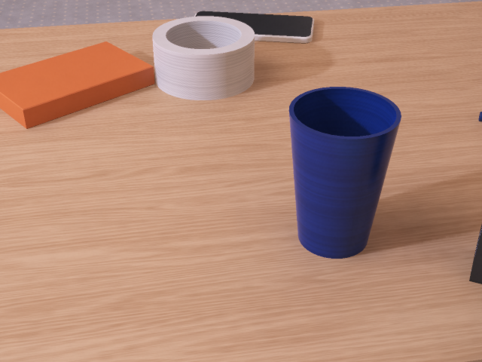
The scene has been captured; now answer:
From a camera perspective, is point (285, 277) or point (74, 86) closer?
point (285, 277)

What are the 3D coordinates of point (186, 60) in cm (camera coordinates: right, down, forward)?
(-5.2, -11.4, 66.2)

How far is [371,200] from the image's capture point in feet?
1.50

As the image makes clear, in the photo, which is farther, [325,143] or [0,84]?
[0,84]

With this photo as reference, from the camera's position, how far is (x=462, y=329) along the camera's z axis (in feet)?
1.40

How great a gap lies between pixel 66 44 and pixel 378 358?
0.55 metres

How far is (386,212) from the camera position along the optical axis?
1.735ft

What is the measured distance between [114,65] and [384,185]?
0.30m

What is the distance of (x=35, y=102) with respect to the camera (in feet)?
2.08

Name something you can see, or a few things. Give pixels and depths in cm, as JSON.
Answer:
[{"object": "cup", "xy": [340, 165], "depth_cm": 43.1}]

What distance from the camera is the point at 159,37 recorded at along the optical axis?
27.23 inches

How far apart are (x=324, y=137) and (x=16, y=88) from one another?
0.36 metres

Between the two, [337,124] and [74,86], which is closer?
[337,124]

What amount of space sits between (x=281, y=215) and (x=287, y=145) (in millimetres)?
103

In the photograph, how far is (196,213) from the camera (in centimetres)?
52.7

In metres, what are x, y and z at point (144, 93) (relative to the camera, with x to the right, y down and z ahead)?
(-0.096, -0.088, 0.696)

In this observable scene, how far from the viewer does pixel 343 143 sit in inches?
16.55

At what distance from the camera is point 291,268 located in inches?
18.69
